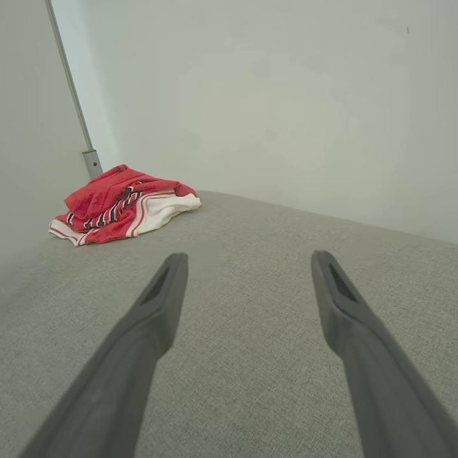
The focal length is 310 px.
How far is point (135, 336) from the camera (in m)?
0.076
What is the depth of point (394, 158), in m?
0.512
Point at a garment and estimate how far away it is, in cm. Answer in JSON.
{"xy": [125, 204], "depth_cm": 47.5}
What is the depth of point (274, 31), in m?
0.563
